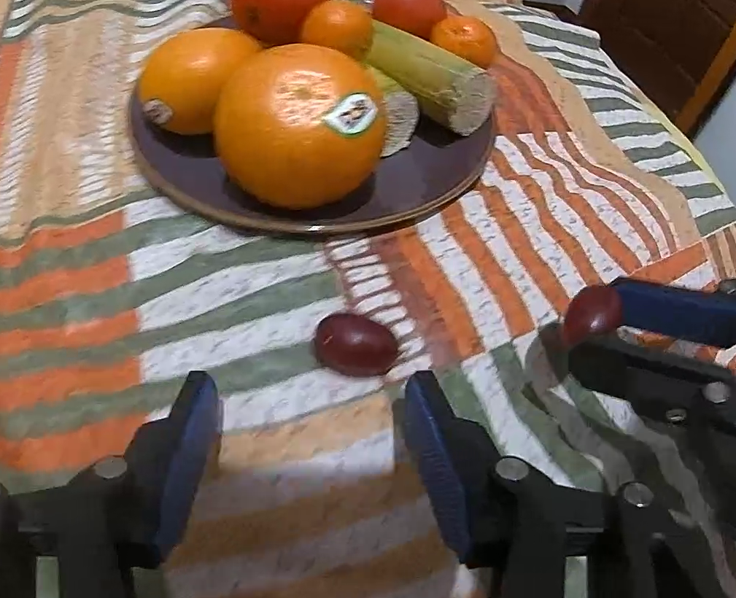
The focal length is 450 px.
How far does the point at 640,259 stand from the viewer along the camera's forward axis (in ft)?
0.616

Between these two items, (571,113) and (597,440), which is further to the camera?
(571,113)

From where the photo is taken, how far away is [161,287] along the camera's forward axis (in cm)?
15.6

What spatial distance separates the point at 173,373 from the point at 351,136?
0.101m

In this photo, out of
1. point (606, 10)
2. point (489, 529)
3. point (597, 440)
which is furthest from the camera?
point (606, 10)

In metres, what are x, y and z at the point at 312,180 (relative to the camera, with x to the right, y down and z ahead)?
(-0.019, -0.042, 0.153)

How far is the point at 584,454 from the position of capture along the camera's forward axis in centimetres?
13.9

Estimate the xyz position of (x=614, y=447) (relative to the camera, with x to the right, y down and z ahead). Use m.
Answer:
(0.091, 0.055, 0.140)

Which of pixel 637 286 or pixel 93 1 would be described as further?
pixel 93 1

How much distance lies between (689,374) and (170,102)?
0.212 metres

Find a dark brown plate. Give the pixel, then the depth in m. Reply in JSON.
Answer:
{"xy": [413, 202], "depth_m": 0.186}

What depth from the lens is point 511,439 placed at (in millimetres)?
144

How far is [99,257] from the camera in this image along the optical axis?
0.158 m

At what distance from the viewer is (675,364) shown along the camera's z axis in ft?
0.331

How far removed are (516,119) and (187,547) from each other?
26.2 cm

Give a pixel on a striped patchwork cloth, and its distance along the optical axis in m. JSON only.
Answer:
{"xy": [20, 308], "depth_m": 0.142}

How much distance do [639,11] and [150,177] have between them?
218.8cm

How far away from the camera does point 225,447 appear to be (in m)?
0.128

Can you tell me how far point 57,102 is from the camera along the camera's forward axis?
0.626ft

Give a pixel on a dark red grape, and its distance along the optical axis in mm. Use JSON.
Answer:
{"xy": [355, 344], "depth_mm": 140}
